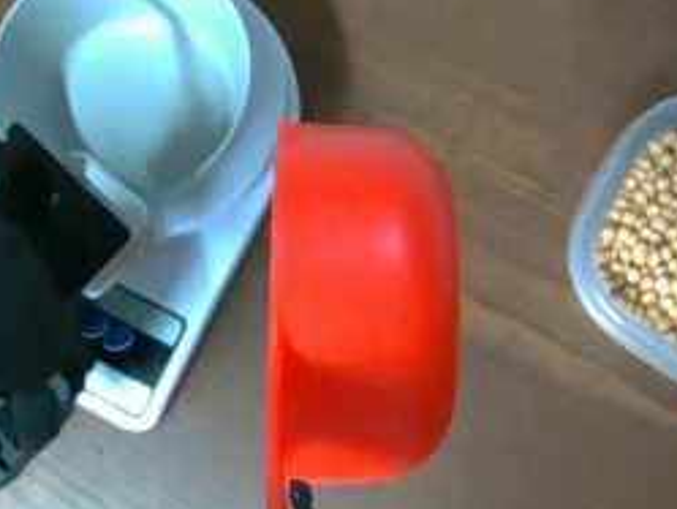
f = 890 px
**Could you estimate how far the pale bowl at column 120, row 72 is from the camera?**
43.3 cm.

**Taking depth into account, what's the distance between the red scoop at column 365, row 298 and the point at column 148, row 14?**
36.0 cm.

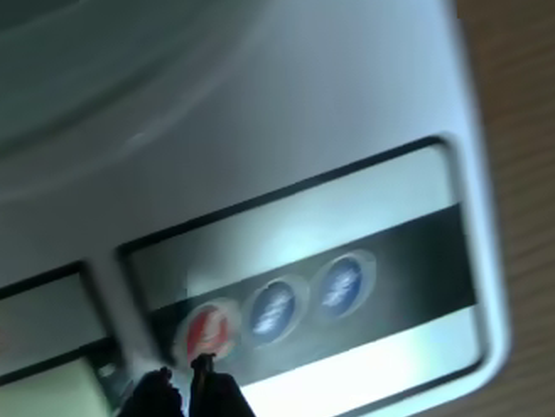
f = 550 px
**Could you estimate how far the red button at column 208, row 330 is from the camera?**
11.0 cm.

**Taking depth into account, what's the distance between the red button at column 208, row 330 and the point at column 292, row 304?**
1.8 cm.

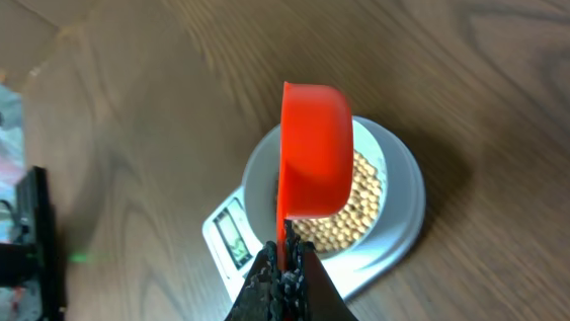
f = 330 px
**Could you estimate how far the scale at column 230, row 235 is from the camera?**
34.8 cm.

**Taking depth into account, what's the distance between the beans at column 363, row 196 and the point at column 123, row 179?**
38.7 cm.

